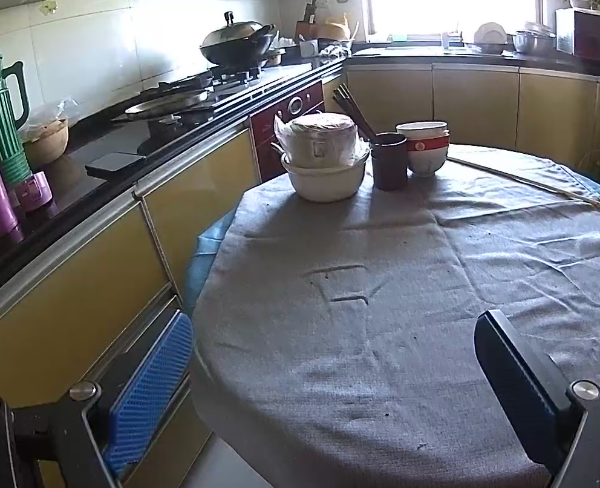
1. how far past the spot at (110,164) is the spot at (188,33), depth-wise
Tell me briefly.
808 mm.
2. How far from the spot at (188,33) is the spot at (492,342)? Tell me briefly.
approx 1725 mm
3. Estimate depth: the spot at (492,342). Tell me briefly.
Roughly 93 mm.
